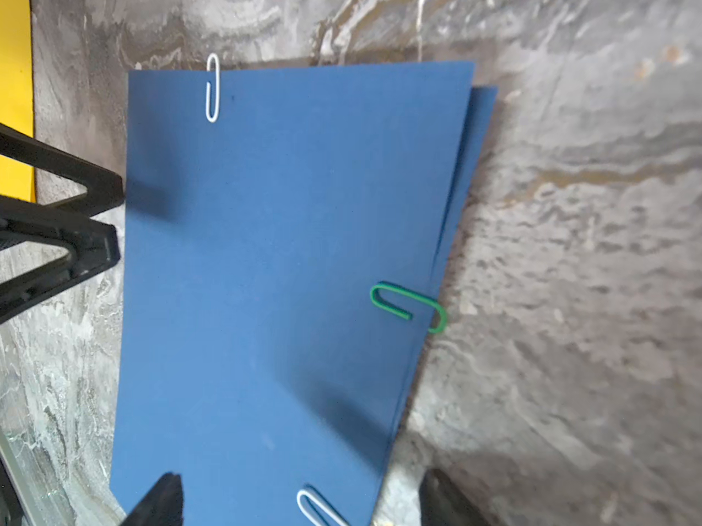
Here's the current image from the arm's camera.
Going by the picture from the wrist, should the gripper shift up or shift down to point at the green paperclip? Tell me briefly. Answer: Go up to aim at the green paperclip.
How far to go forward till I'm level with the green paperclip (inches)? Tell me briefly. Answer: Close to 0.9 inches.
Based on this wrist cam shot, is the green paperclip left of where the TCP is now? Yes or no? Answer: no
